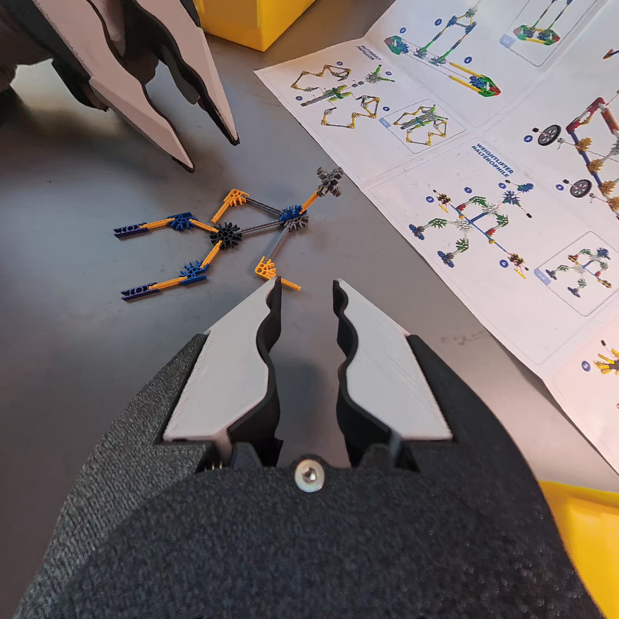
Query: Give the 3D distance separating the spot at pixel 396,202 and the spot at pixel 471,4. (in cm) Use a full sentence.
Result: The Euclidean distance from the spot at pixel 396,202 to the spot at pixel 471,4 measures 23.5 centimeters.
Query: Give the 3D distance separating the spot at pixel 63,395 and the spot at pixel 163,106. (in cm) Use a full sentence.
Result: The Euclidean distance from the spot at pixel 63,395 to the spot at pixel 163,106 measures 26.1 centimeters.
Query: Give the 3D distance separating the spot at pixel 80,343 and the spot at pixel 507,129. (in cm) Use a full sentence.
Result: The Euclidean distance from the spot at pixel 80,343 to the spot at pixel 507,129 measures 39.3 centimeters.
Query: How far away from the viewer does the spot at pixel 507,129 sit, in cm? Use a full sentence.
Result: From the viewpoint of this photo, the spot at pixel 507,129 is 24.8 centimeters away.
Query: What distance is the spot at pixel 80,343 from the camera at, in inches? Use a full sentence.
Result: The spot at pixel 80,343 appears at a camera distance of 6.4 inches.
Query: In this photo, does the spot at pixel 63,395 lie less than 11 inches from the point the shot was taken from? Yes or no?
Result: Yes
